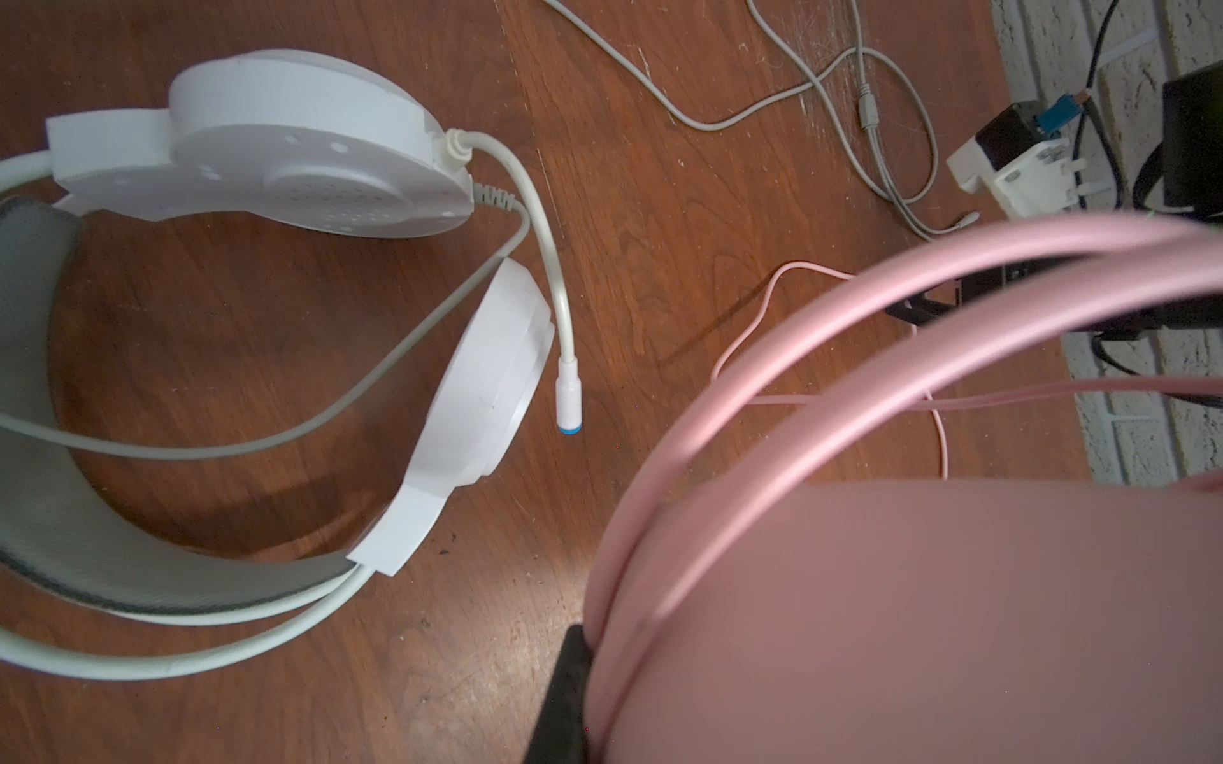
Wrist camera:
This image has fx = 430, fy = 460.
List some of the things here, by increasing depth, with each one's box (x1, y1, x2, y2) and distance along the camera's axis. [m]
white headset: [0, 50, 582, 679], 0.134 m
white cable: [439, 129, 582, 434], 0.145 m

